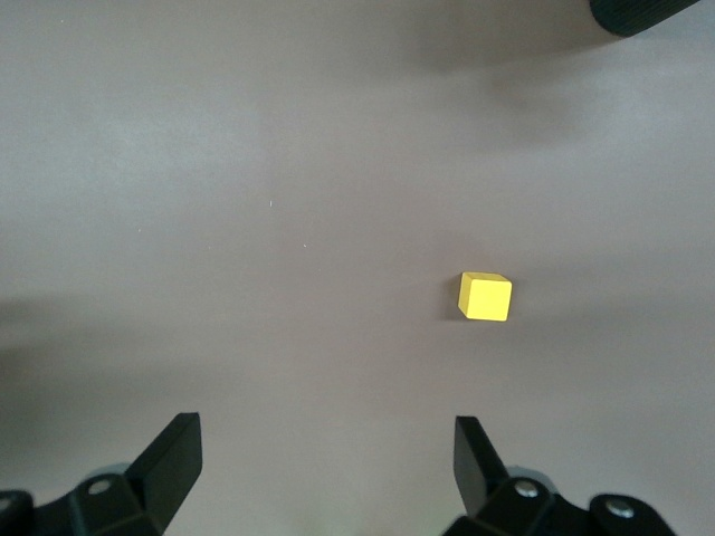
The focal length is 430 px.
[request] Which way, and how far, should the hand shift sideways to be centered on the yellow block? Answer in centimeters.
[reply] right 16.3
[request] how far is the yellow block in front of gripper along the direction its pointing
Answer in centimeters.
[reply] 35.1
